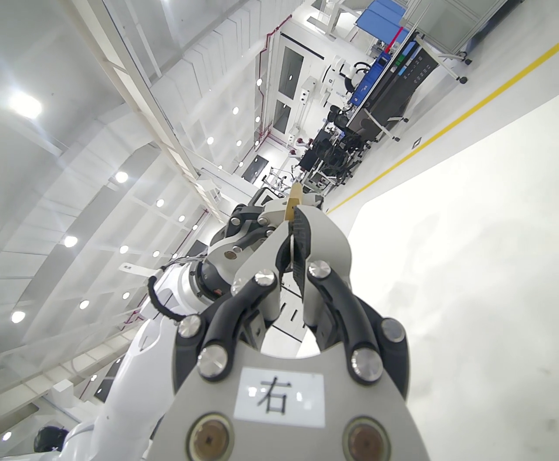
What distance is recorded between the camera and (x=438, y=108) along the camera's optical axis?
2.104 metres

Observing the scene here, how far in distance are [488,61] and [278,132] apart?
5.316 meters

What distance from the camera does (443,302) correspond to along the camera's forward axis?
0.729 ft

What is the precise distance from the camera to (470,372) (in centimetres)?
15.7

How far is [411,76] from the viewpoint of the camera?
2.240 m

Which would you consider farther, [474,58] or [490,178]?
[474,58]

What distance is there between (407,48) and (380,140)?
5.476ft

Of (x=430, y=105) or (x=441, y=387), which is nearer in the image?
(x=441, y=387)

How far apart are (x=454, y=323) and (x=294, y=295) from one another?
192.0 cm

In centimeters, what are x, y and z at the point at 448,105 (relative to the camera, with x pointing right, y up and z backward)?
(166.2, 105.4, -192.1)

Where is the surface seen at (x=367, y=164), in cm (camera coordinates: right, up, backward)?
(157.1, 87.9, -360.0)

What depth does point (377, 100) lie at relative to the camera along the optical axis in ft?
8.883

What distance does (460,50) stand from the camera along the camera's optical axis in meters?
2.160

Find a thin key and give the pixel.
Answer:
(292, 206)

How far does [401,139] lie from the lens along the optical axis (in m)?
2.695

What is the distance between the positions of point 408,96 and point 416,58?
44.6 cm

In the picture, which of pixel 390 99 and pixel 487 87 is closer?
pixel 487 87

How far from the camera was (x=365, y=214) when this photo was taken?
0.563 metres
